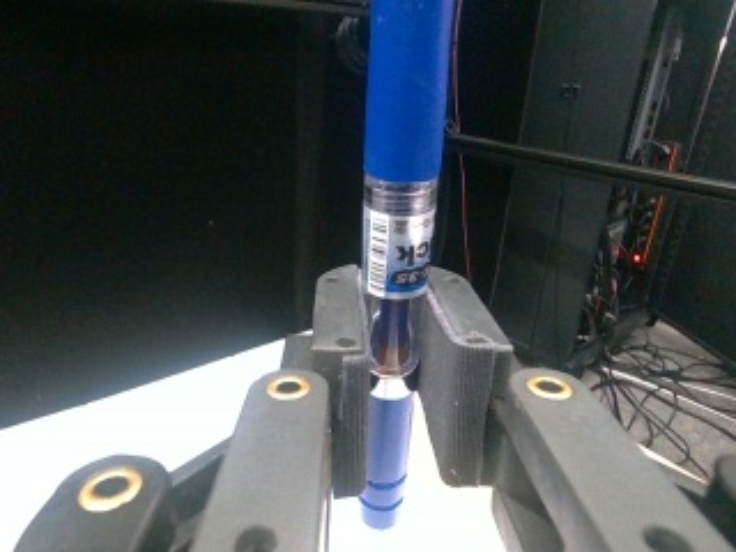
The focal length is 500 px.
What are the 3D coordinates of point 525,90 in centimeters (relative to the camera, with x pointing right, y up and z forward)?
(36.7, 43.4, 119.6)

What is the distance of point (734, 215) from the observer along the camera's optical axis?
168.4cm

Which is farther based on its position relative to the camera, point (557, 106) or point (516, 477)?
point (557, 106)

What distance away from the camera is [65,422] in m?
0.351

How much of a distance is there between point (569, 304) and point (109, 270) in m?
1.250

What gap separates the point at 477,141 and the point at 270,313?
0.680 m

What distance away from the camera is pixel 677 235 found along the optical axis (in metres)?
1.885

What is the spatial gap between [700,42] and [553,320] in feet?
3.398

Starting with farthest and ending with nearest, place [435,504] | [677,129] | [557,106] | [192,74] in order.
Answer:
[677,129] → [557,106] → [192,74] → [435,504]

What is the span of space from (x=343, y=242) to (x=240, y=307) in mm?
342

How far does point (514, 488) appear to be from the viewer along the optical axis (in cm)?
7.2

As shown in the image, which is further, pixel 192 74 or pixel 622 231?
pixel 622 231

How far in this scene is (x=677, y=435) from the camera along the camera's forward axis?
4.828ft

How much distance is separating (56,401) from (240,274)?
0.481 metres

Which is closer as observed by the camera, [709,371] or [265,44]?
[265,44]

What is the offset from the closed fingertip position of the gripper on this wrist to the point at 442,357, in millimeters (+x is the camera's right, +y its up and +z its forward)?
(11, -6, -33)

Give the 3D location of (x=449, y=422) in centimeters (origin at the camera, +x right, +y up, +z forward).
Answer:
(1.2, -2.2, 7.8)

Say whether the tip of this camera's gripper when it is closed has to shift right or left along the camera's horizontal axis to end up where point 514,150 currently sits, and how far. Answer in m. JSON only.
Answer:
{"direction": "right", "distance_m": 0.327}

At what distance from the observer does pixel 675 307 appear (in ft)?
6.294

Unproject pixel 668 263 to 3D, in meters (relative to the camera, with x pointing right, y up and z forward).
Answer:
(1.109, 0.047, 1.927)

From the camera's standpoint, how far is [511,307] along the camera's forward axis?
1500mm

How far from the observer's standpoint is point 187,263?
1.114 m

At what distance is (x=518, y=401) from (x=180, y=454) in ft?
1.065

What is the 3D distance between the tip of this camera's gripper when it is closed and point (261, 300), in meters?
1.194

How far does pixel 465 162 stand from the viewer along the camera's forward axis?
138.1 cm

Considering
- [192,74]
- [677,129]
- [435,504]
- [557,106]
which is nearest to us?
[435,504]

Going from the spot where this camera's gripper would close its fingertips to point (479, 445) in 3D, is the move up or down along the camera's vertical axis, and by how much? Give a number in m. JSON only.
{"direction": "down", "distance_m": 0.020}
